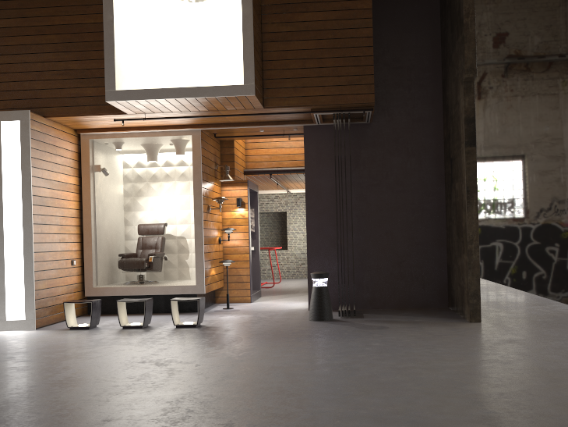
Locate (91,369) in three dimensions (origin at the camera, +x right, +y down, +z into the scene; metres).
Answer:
(-1.81, 1.46, 6.47)

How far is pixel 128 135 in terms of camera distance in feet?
37.7

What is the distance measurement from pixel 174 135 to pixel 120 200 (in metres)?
2.27

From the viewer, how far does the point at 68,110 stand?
1029 cm

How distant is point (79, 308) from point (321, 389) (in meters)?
7.00

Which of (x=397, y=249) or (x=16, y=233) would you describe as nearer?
(x=16, y=233)

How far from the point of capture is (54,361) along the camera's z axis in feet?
23.0

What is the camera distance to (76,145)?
1149cm

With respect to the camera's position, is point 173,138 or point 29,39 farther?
point 173,138

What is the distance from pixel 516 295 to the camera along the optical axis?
507 inches

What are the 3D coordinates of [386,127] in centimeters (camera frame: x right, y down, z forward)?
(166, -139, 1124)

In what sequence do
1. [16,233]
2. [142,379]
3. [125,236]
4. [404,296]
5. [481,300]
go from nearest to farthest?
[142,379]
[16,233]
[404,296]
[481,300]
[125,236]

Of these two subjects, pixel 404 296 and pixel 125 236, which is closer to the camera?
pixel 404 296

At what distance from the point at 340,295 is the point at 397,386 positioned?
5.38 meters

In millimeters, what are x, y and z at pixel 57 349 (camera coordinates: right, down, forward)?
(-2565, 1536, 7823)

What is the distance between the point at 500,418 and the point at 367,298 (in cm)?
689

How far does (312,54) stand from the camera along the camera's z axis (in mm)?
9977

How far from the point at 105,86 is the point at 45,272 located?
290 centimetres

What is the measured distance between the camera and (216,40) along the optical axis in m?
10.9

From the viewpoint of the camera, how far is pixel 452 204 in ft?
34.0

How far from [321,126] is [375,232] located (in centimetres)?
195

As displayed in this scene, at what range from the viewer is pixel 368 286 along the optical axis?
11.2 m

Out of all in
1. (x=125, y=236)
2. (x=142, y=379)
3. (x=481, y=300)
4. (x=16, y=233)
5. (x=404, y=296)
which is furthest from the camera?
(x=125, y=236)
